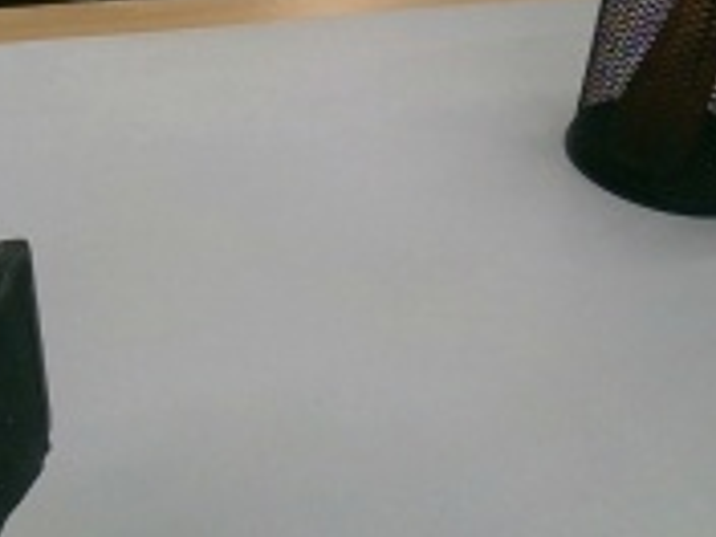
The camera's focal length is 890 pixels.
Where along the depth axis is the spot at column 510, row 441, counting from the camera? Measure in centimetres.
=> 22.9 cm
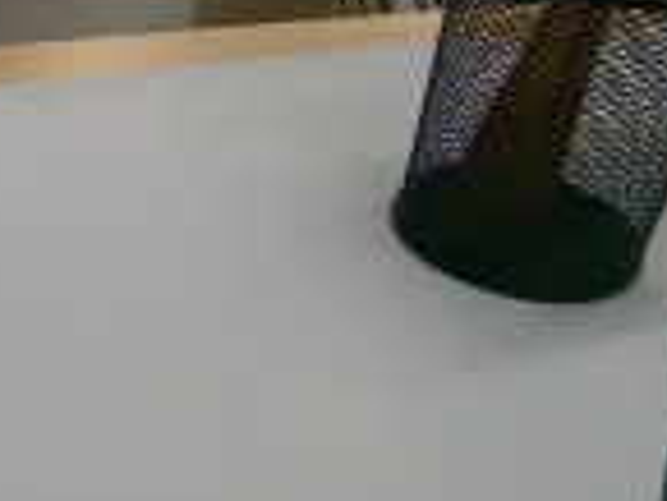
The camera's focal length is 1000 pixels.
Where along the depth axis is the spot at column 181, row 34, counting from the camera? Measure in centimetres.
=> 54.2 cm
